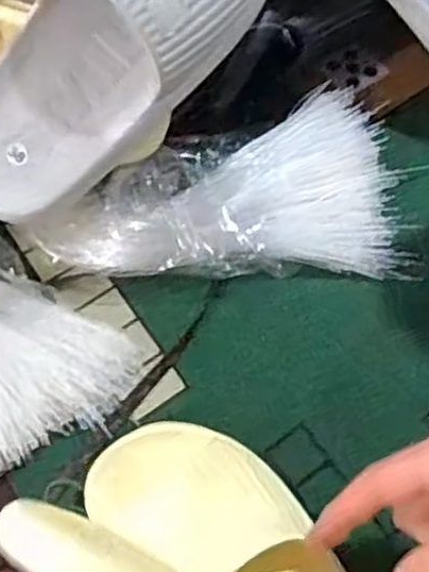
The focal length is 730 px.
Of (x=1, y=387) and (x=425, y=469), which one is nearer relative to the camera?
(x=425, y=469)

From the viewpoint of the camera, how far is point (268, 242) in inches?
19.06

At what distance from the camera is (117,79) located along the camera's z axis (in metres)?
0.455

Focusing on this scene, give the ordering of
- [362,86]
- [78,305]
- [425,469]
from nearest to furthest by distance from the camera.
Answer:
[425,469]
[78,305]
[362,86]

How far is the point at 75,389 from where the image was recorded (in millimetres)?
474

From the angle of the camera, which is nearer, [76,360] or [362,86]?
[76,360]

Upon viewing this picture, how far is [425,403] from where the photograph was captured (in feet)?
1.516

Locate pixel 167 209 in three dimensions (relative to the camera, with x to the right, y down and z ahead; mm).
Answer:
(-31, -51, 502)

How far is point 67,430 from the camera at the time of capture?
47.3 centimetres

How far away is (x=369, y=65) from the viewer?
1.898 feet

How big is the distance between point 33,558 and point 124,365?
0.219 metres

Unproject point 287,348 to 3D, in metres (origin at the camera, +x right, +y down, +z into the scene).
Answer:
(0.049, 0.041, 0.480)

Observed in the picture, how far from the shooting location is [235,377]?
0.480 metres

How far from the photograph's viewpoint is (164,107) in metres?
0.441

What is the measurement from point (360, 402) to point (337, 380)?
2.1 cm

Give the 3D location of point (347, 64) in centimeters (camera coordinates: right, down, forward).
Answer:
(10.9, -18.2, 58.8)

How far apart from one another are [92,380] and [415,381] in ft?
0.682

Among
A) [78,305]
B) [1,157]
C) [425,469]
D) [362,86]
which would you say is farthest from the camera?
[362,86]

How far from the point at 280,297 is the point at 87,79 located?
184 mm

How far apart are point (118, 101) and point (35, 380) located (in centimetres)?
17.9

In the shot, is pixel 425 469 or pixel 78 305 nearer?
pixel 425 469

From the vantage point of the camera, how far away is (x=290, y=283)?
0.495 meters

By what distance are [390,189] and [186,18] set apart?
0.192 meters
